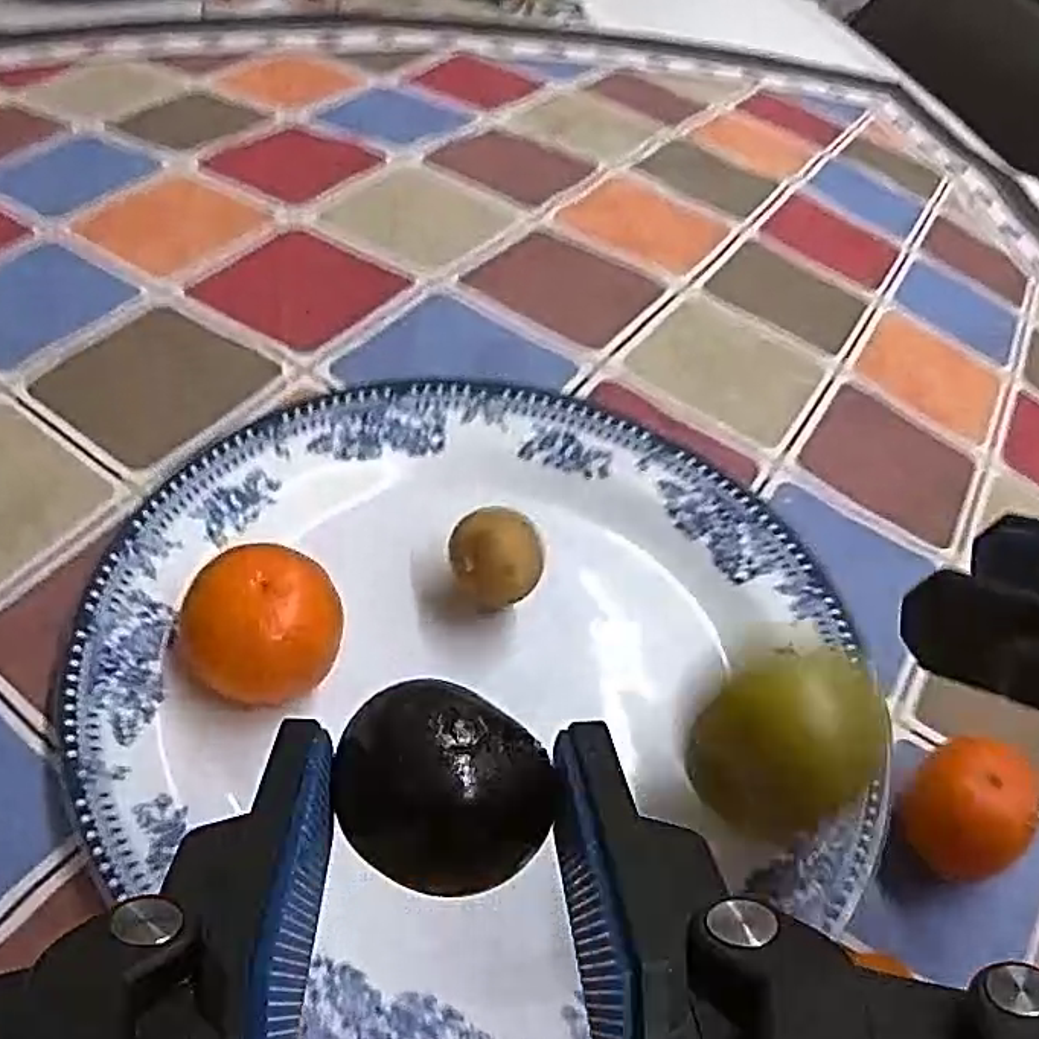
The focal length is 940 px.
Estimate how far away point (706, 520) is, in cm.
28.5
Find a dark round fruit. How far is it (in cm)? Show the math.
Pixel: (447, 803)
Edges: (349, 723), (531, 859)
Size in the image = sqrt((531 - 349)^2 + (859 - 723)^2) = 227 px
True size ≈ 2.8 cm
Depth = focal length * true size / size in the image = 940 * 2.8 / 227 = 11.6 cm
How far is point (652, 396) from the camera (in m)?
0.340
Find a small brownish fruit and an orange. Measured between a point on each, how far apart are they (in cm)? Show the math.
Small brownish fruit: pixel (495, 555), depth ≈ 25.0 cm
Orange: pixel (259, 623), depth ≈ 21.7 cm
Offset across the image ≈ 5.9 cm
Depth offset = 25.0 - 21.7 = 3.3 cm
Distance = sqrt(offset across the image^2 + depth offset^2) = sqrt(5.9^2 + 3.3^2) = 6.8 cm
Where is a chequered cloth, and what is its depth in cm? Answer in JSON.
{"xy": [302, 285], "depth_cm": 36.1}
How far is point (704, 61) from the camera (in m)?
0.607
